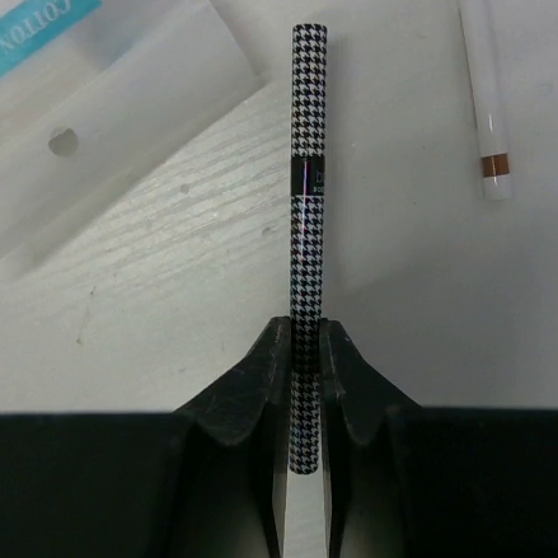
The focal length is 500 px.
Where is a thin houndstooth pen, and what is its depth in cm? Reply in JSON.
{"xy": [308, 34], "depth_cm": 13.3}
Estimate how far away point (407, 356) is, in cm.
16.0
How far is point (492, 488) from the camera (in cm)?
3.0
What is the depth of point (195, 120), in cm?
14.9
